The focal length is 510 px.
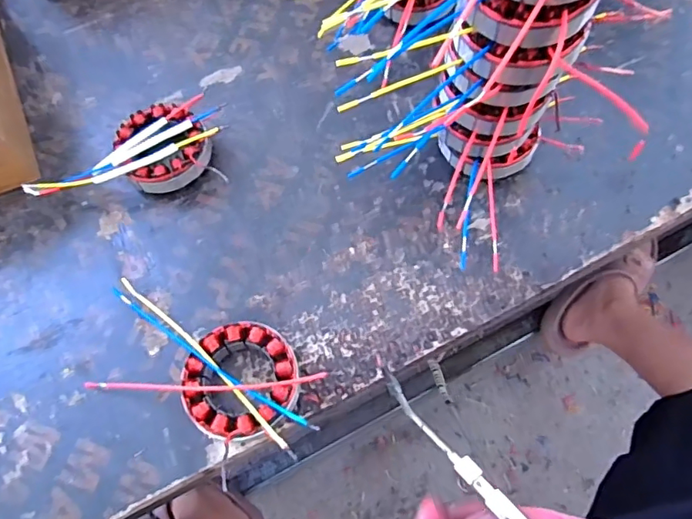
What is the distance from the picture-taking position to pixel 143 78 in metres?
0.557

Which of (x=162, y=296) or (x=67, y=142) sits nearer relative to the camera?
(x=162, y=296)

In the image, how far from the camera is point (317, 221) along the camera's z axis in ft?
1.538

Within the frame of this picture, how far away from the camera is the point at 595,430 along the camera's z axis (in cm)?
88.9

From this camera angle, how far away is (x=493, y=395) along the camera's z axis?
0.925 metres

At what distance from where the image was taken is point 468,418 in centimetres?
90.9

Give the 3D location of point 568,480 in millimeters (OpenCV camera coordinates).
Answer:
(376, 373, 869)

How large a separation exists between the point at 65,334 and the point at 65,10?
0.403 meters

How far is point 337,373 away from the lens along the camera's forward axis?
413 mm

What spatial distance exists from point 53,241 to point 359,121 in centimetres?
31.1

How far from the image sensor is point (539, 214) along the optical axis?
0.459 m

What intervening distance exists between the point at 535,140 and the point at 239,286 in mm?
290

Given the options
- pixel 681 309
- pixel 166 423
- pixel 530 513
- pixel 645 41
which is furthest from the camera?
pixel 681 309

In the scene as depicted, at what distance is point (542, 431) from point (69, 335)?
77.7 cm

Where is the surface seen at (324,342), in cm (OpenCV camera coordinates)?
(-1.8, 6.8, 42.2)

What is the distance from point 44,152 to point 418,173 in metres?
0.374

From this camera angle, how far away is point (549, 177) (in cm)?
47.3

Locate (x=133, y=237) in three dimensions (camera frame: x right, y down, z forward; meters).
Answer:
(-0.196, -0.020, 0.473)

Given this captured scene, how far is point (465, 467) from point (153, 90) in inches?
18.78

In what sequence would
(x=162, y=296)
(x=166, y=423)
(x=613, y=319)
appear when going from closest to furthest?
(x=166, y=423)
(x=162, y=296)
(x=613, y=319)

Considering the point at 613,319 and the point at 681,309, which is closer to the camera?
the point at 613,319

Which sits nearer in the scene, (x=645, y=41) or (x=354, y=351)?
(x=354, y=351)

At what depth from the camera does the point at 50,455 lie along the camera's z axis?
0.398m
